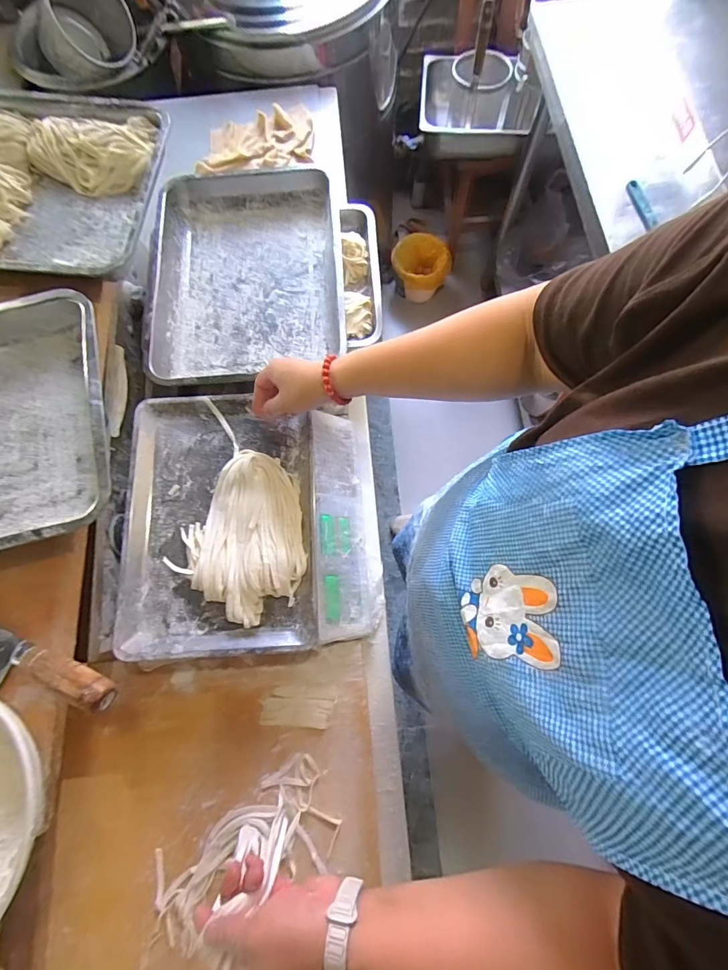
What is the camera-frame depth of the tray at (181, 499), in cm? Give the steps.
Opposite edges: (218, 396), (218, 656)
Actual size across the view ~ 33.7 cm
Size in the image = 656 - 396 = 260 px
Focal length ~ 420 px
Distance from the camera = focal length * actual size / size in the image = 420 * 33.7 / 260 = 54.4 cm
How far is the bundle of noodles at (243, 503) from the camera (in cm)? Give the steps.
Opposite edges: (203, 398), (252, 627)
Actual size across the view ~ 30.2 cm
Size in the image = sqrt((252 - 203)**2 + (627 - 398)**2) = 234 px
Distance from the camera = focal length * actual size / size in the image = 420 * 30.2 / 234 = 54.2 cm
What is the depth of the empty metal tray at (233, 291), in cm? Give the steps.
Opposite edges: (244, 172), (244, 382)
Actual size across the view ~ 33.6 cm
Size in the image = 382 - 172 = 210 px
Distance from the camera = focal length * actual size / size in the image = 420 * 33.6 / 210 = 67.2 cm
